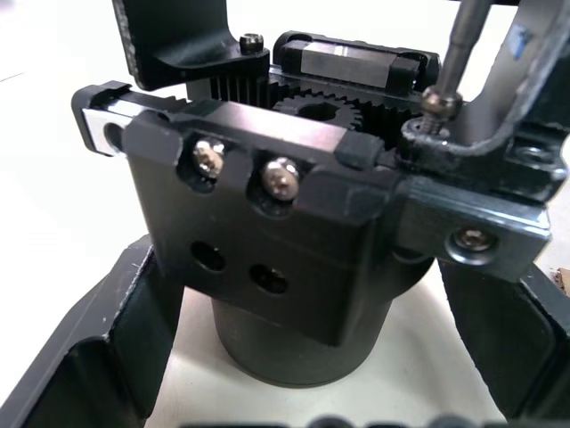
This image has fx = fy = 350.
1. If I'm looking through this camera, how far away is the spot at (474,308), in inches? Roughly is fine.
3 inches
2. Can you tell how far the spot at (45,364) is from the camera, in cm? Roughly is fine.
5 centimeters
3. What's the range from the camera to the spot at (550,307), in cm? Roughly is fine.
6 centimeters
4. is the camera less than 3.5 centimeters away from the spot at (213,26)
no
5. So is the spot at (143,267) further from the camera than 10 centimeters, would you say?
no
